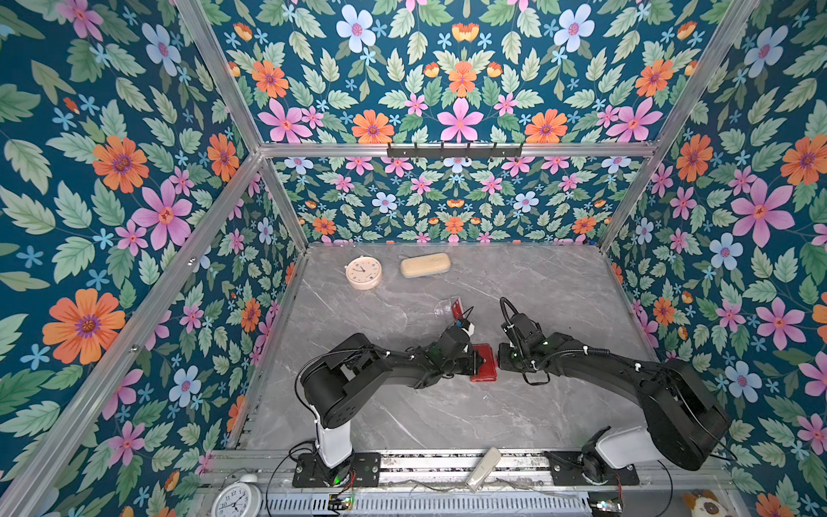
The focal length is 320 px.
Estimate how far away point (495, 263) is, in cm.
118.2
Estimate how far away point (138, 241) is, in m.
0.60
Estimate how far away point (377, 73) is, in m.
0.80
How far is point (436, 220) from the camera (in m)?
1.19
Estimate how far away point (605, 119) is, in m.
0.89
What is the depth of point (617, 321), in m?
1.02
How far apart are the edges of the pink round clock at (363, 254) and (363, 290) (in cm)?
14.0
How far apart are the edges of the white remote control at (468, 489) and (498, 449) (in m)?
0.11
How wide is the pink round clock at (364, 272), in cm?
13.8
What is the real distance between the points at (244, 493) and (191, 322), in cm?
40.3
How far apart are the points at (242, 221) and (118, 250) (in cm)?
36.3
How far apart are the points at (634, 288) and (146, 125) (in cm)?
138.3
